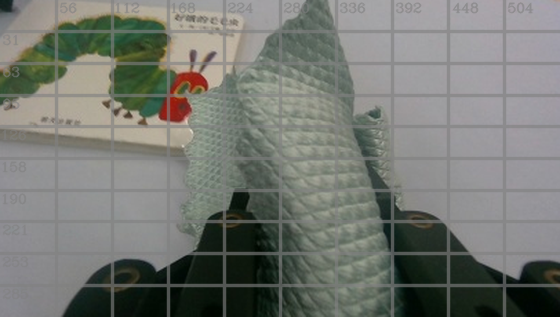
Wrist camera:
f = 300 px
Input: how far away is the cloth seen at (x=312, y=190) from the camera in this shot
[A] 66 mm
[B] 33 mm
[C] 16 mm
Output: A
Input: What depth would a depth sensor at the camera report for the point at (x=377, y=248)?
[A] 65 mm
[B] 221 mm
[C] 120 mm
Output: A
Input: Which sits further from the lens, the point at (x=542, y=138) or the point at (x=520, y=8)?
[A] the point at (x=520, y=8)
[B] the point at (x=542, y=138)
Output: A
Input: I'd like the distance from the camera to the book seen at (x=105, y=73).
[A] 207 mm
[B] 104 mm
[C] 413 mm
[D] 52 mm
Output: A
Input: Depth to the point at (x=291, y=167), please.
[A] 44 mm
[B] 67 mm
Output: B
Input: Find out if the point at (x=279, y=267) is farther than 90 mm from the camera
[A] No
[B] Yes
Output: A
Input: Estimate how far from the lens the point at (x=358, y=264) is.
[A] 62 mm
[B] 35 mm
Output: A
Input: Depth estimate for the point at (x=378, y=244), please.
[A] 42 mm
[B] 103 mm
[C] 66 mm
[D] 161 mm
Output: C
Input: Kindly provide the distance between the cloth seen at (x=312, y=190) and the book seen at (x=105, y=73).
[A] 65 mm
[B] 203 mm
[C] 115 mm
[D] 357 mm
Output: B
